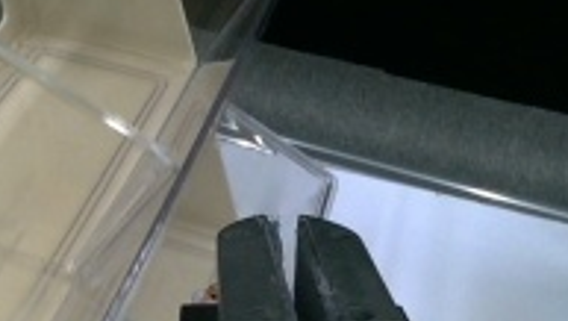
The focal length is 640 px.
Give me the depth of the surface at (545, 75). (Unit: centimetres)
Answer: 121.7
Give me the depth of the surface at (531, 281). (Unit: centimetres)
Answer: 40.0
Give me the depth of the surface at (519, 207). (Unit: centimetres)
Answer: 130.2
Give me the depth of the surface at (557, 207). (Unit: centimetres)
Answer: 130.2
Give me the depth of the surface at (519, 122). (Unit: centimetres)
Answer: 145.4
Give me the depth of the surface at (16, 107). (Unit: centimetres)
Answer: 27.4
